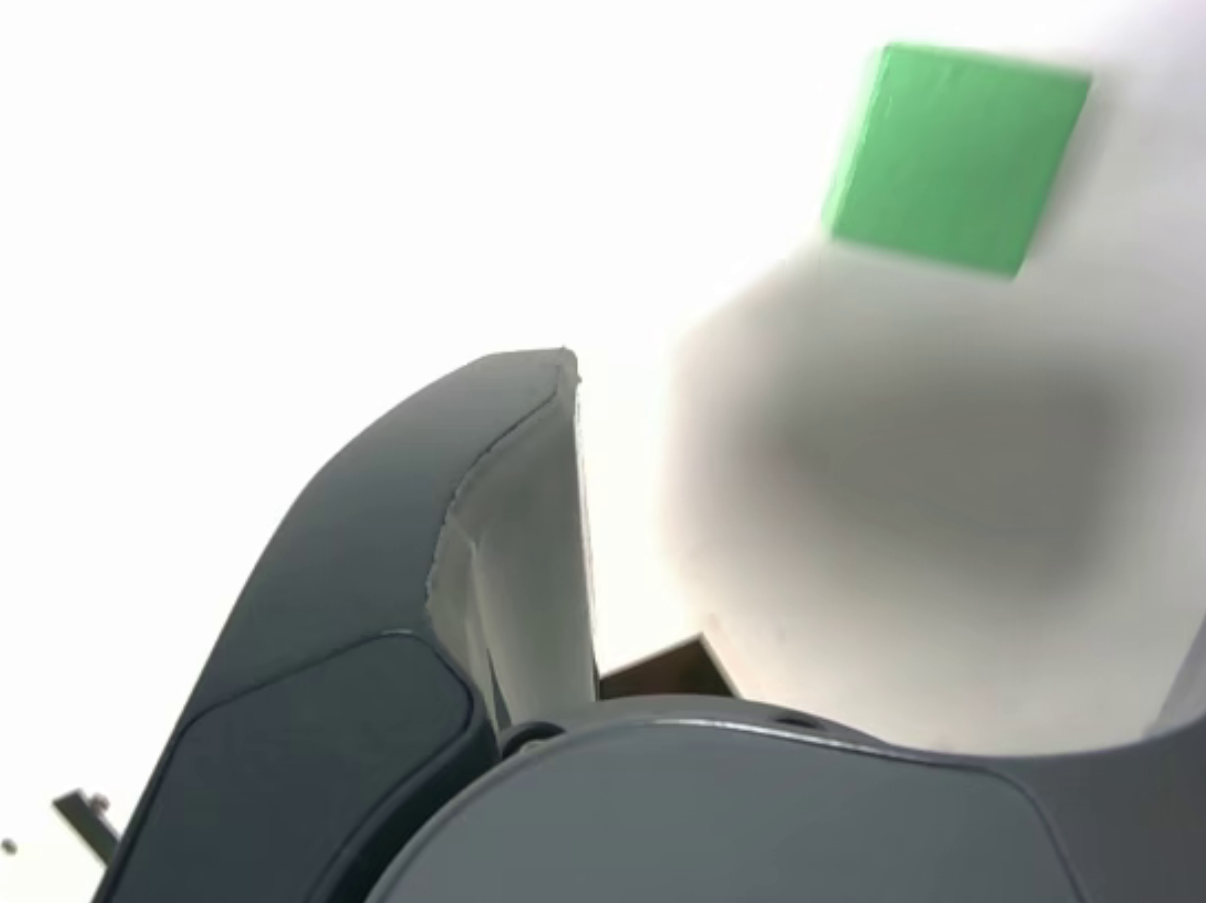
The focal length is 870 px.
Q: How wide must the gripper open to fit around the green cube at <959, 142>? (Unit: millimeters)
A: 40 mm.
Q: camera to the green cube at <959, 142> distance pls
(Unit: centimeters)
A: 17.2 cm.
